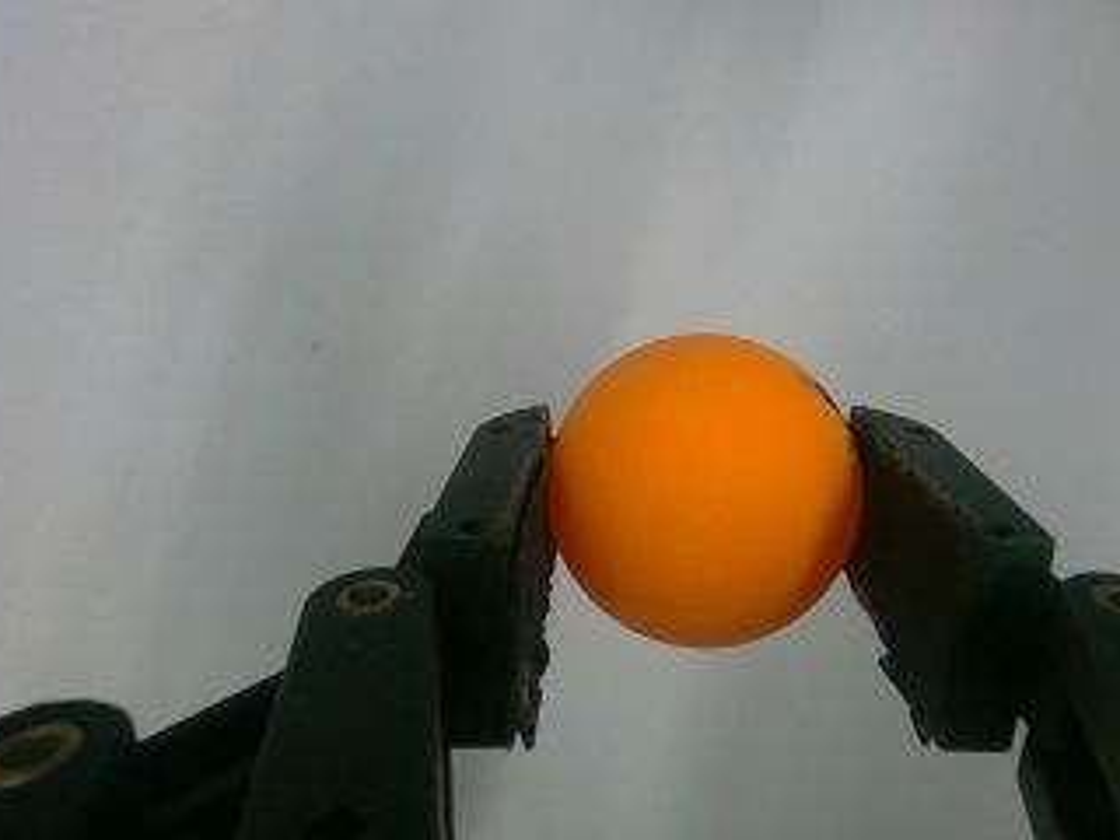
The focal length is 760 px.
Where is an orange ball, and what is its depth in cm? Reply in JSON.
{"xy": [701, 495], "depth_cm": 7.6}
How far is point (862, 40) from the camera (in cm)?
23.3
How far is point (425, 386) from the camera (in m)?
0.22
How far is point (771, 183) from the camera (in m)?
0.23
